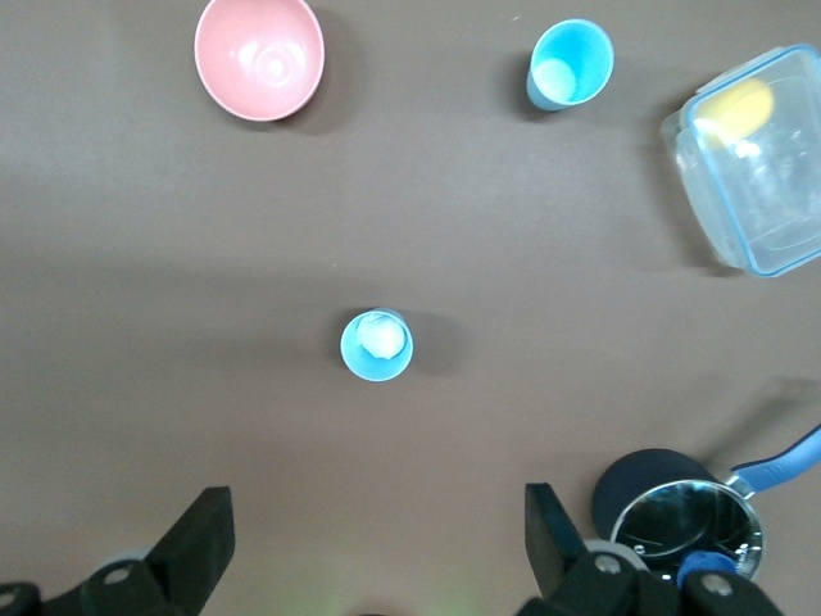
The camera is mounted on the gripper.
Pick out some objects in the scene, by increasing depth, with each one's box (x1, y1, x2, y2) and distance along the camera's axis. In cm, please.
yellow object: [694, 78, 775, 149]; 50.9 cm
clear plastic container: [662, 45, 821, 277]; 51.6 cm
blue plastic cup: [526, 19, 614, 112]; 53.3 cm
pink bowl: [194, 0, 325, 121]; 54.9 cm
blue saucepan: [591, 425, 821, 579]; 56.8 cm
white ball: [355, 314, 405, 359]; 59.6 cm
blue plastic cup: [340, 308, 413, 381]; 59.7 cm

